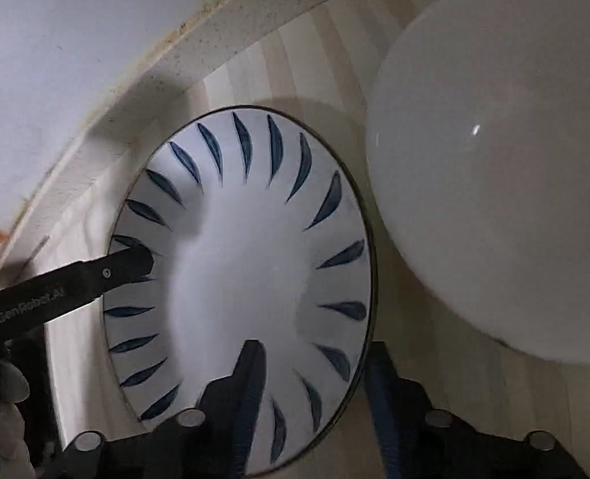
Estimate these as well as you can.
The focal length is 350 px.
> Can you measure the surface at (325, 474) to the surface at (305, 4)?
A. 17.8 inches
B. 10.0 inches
B
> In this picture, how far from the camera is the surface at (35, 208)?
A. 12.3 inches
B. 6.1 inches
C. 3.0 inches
A
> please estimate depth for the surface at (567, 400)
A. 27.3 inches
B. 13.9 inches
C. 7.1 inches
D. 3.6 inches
D
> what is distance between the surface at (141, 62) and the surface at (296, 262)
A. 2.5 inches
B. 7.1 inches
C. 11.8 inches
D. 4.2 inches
B
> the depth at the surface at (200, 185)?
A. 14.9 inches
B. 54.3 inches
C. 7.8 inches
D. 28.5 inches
C
